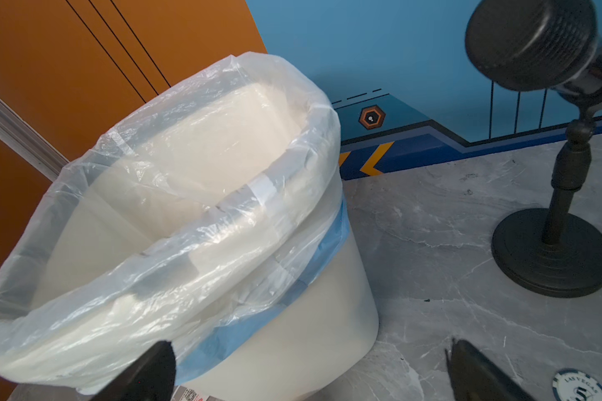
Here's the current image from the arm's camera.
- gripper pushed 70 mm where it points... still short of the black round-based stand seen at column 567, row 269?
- yep
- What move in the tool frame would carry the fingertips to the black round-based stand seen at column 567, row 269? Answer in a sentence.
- In the end effector's own frame, reaching the black round-based stand seen at column 567, row 269 takes a move of 0.294 m to the right, 0.124 m down and 0.181 m forward.
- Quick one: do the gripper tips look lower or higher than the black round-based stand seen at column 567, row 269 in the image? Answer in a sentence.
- The gripper tips are lower in the image.
